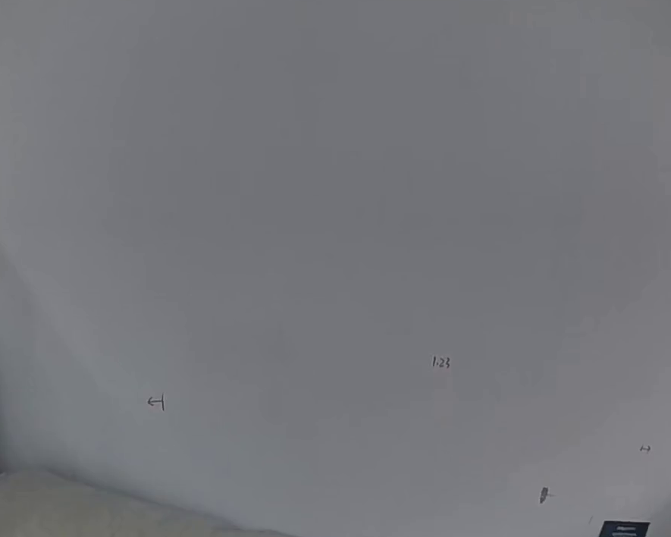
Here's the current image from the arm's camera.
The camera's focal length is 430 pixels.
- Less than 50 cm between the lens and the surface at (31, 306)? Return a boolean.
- False
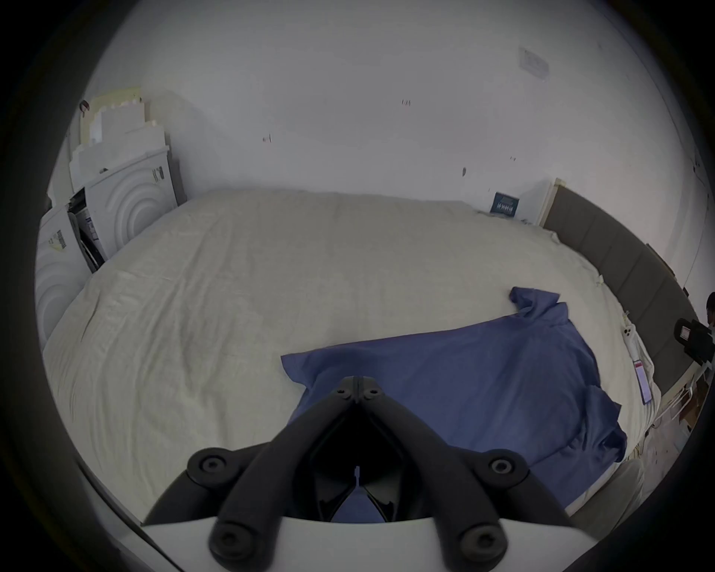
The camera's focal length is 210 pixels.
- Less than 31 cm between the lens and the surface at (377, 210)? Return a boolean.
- False
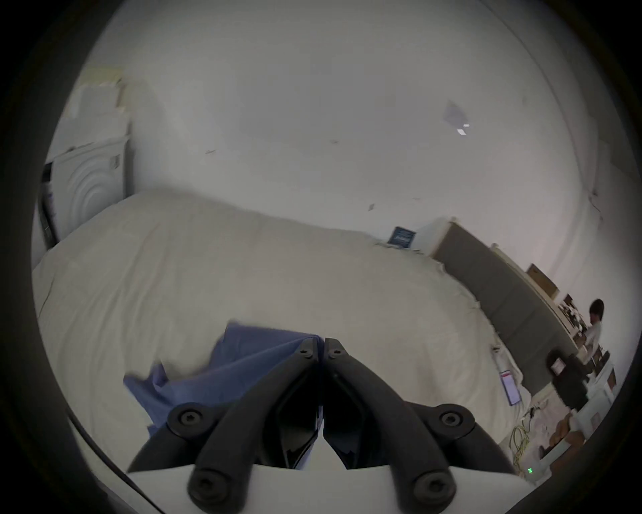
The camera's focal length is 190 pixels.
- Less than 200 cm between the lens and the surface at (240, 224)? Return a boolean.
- True
